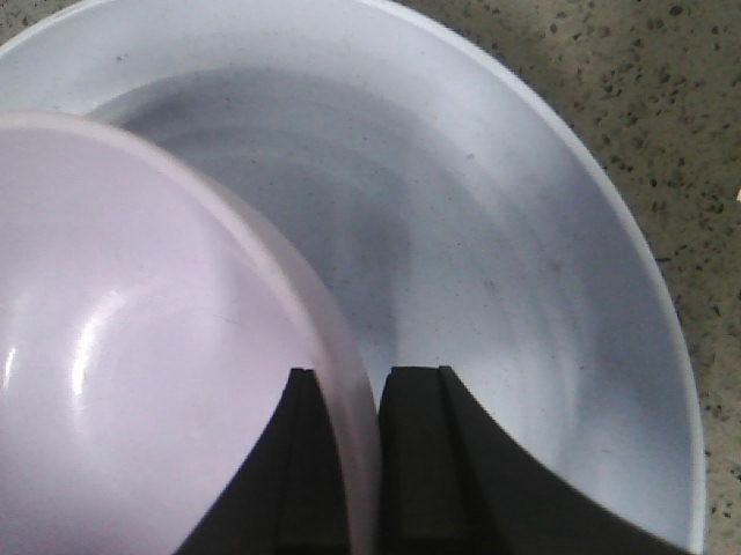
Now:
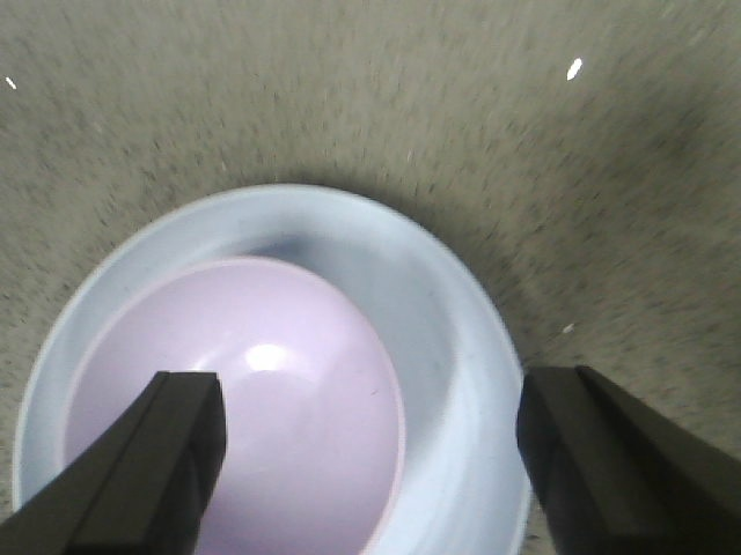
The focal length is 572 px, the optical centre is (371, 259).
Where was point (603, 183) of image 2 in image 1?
out of view
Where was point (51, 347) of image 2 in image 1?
out of view
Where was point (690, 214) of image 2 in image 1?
out of view
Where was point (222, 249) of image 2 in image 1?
[112, 105]
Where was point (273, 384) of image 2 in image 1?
[226, 339]
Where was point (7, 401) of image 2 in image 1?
out of view
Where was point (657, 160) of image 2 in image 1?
out of view
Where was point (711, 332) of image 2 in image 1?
out of view
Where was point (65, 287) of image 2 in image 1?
out of view
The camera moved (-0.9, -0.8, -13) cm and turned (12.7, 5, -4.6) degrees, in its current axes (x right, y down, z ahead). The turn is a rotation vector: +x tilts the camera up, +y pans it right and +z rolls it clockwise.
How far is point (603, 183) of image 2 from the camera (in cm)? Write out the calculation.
Match in image 1: out of view, so can't triangulate
Estimated depth ≈ 29.8 cm
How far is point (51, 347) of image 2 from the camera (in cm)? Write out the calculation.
Match in image 1: out of view, so can't triangulate
Estimated depth ≈ 27.1 cm
